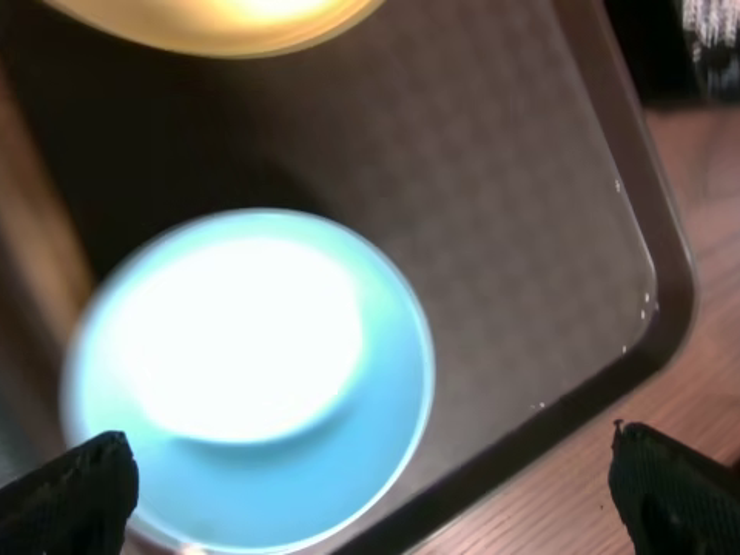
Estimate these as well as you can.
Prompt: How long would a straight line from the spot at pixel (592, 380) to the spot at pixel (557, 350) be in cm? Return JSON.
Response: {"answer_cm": 2.8}

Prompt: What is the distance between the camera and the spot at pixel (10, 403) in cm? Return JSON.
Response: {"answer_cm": 18.1}

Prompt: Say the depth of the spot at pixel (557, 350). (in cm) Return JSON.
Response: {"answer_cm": 25.8}

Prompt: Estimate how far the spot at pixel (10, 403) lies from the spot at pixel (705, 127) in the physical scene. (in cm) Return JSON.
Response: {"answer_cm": 36.0}

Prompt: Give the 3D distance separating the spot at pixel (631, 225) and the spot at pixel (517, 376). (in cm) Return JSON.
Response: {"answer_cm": 10.2}

